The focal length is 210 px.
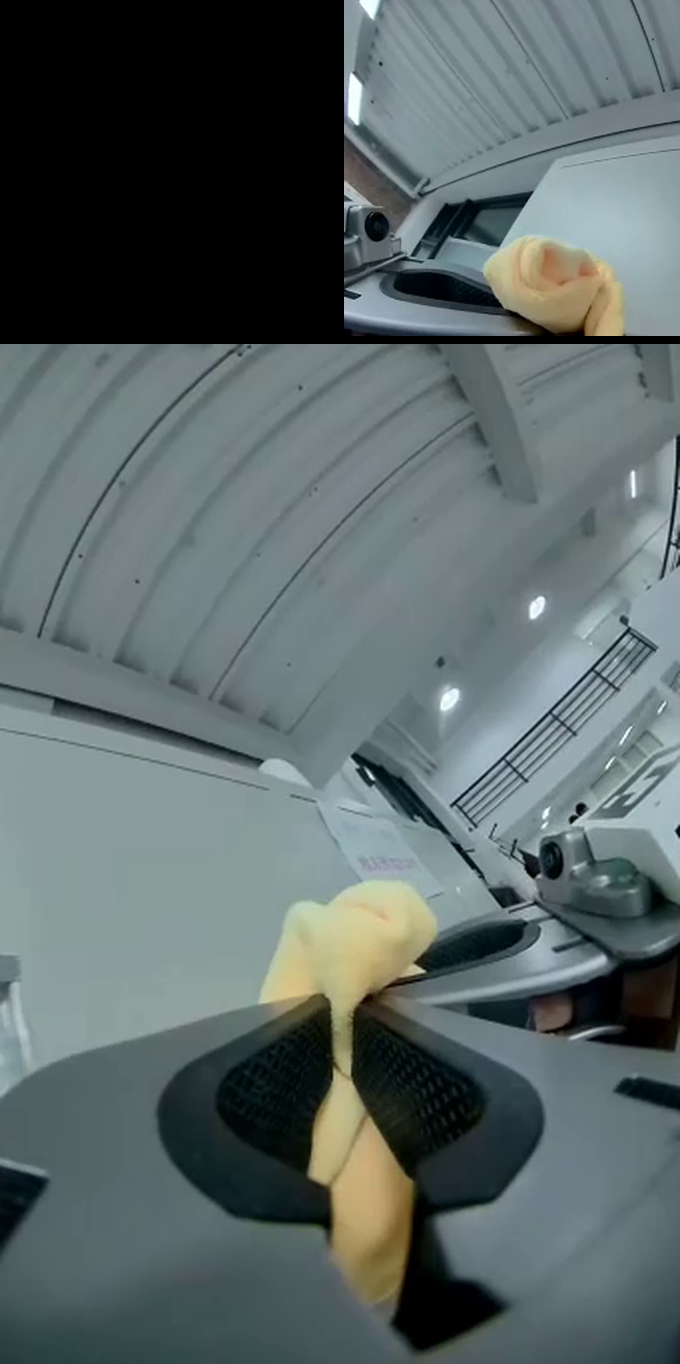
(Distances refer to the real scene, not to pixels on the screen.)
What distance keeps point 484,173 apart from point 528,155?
738 millimetres

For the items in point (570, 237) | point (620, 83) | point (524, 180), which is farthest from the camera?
point (524, 180)

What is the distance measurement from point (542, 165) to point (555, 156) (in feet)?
0.624

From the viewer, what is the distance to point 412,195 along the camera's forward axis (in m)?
4.557

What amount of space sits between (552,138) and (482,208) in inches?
66.20

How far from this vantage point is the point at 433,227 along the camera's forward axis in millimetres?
3701

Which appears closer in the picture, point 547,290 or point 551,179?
point 547,290

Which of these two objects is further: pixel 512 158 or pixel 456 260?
pixel 456 260

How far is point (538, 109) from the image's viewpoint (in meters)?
1.719

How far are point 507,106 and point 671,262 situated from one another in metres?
1.887

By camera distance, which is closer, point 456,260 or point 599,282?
point 599,282

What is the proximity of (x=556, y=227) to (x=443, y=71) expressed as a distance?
214.1cm

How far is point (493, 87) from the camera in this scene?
1827 mm

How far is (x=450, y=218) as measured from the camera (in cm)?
367.0

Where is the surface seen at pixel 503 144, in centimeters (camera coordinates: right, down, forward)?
(-8.7, -24.2, 231.5)

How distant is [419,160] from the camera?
403.9 cm

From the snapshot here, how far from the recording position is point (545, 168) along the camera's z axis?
169.9 cm

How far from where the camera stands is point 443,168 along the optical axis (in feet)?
12.045

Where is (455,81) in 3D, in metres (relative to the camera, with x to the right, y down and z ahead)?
(-0.535, -0.775, 2.040)

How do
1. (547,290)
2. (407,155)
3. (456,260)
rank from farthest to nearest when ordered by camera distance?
(407,155)
(456,260)
(547,290)

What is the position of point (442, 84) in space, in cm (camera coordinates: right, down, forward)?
(-68.6, -79.8, 216.6)

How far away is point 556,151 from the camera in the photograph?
1.555 meters

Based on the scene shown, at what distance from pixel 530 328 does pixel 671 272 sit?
0.102 metres
